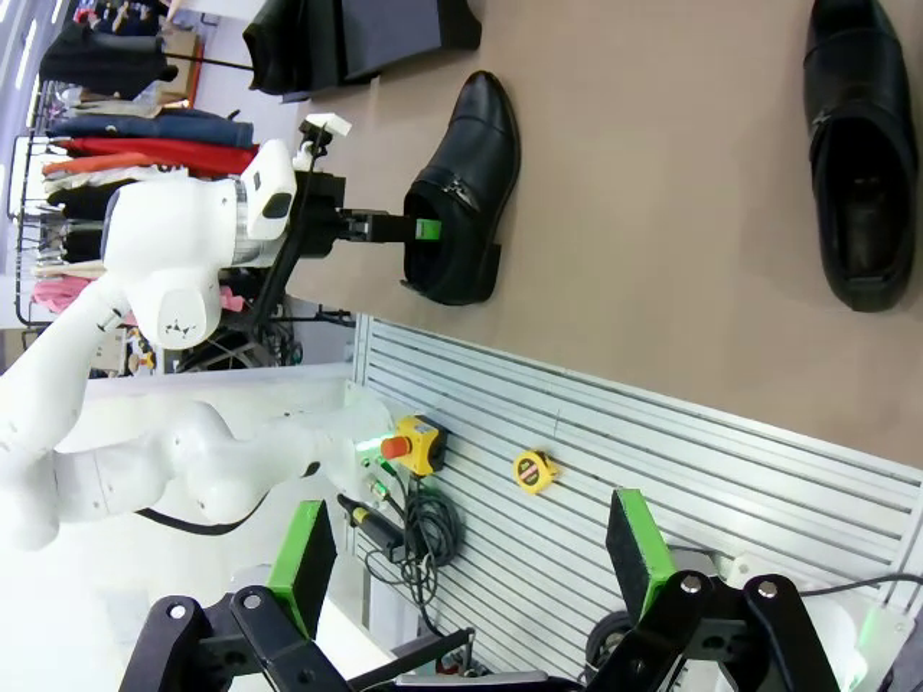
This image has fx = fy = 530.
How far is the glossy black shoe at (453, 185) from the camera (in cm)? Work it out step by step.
Actual size ≈ 10.0 cm
Opposite edges: (417, 178), (507, 197)
Apparent size = √((507 - 417)² + (197 - 178)²) = 92 px
Depth = focal length · actual size / apparent size = 530 · 10.0 / 92 = 57.6 cm
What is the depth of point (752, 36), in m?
0.35
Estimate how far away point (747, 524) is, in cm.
51.2
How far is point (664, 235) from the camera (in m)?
0.44
